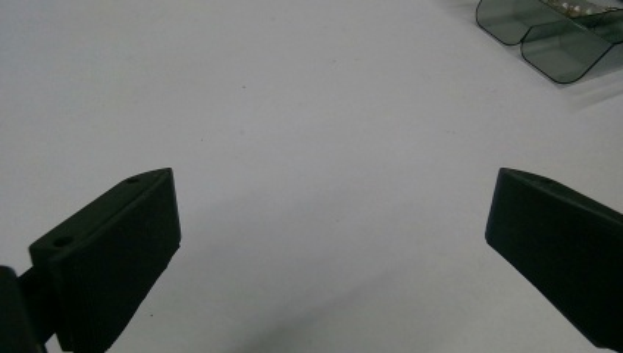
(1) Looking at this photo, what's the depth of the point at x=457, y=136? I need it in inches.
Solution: about 8.7 inches
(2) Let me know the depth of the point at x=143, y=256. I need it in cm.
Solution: about 7.2 centimeters
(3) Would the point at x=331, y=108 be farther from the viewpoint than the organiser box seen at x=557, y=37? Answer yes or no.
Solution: no
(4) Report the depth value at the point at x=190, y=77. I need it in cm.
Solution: about 21.6 centimeters
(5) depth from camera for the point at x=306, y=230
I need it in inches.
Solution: about 6.3 inches
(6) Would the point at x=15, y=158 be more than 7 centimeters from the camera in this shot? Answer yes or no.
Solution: yes
